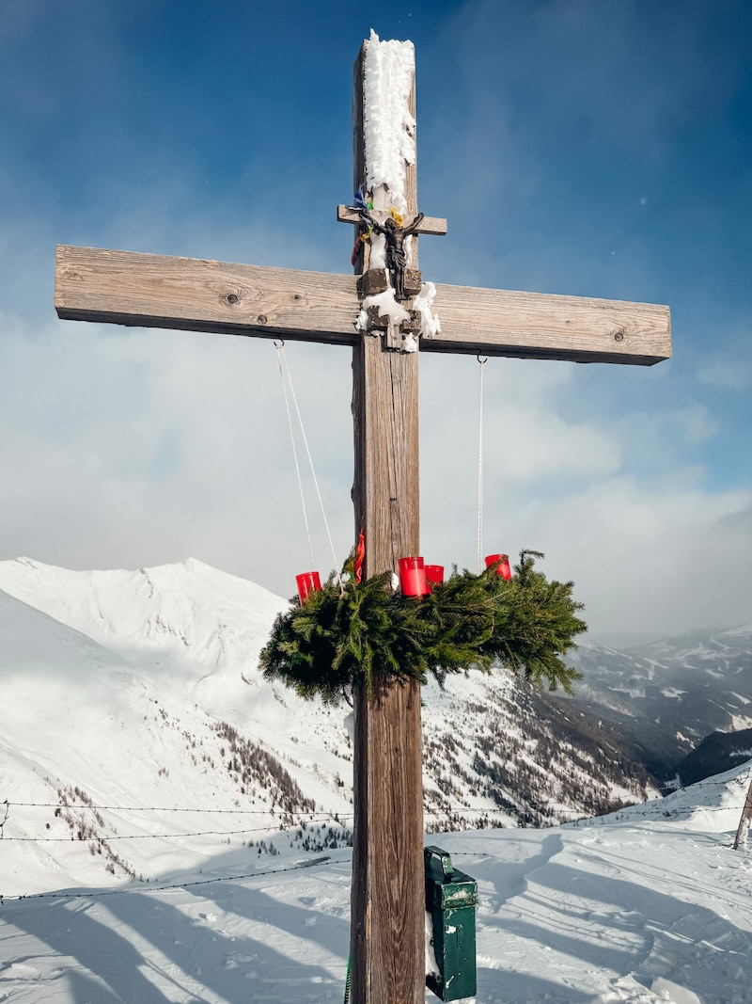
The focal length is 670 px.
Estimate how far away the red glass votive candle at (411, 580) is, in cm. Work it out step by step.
Opposite edges: (409, 556), (415, 598)
Physical size ≈ 19.9 cm
Size in the image = sqrt((415 - 409)^2 + (598 - 556)^2) = 42 px
Depth = focal length * physical size / size in the image = 670 * 19.9 / 42 = 317.5 cm
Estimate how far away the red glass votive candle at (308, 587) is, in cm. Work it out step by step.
Opposite edges: (298, 574), (303, 603)
Physical size ≈ 14.3 cm
Size in the image = sqrt((303 - 298)^2 + (603 - 574)^2) = 29 px
Depth = focal length * physical size / size in the image = 670 * 14.3 / 29 = 330.4 cm
